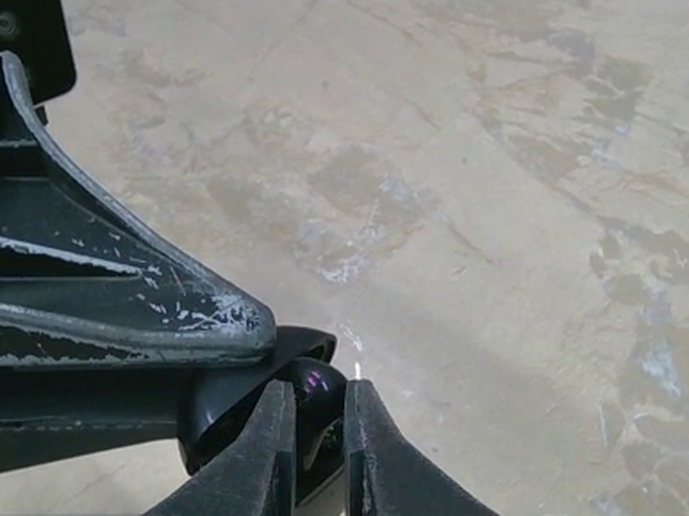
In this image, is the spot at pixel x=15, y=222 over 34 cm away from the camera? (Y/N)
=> N.
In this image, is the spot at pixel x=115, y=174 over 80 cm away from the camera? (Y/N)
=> N.
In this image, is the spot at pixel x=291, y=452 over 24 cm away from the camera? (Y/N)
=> N.
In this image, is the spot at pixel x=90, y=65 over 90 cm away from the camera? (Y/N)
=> N.
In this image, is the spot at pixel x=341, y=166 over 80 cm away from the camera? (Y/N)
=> N.
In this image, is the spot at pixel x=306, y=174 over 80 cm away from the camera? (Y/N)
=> N.
